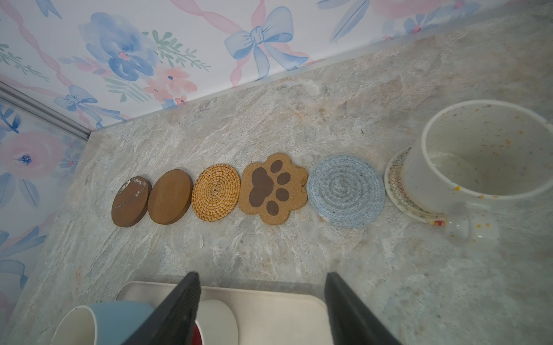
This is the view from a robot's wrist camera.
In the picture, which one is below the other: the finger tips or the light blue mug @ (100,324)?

The light blue mug @ (100,324) appears below the finger tips in the picture.

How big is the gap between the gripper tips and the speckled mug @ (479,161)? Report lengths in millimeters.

The fingertips are 292mm from the speckled mug @ (479,161).

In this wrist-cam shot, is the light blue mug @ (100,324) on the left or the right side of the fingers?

Easy: left.

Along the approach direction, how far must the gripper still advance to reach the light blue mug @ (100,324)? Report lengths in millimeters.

I'd say 74mm.

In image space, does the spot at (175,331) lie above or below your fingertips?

In the shot, the spot at (175,331) is below the fingertips.

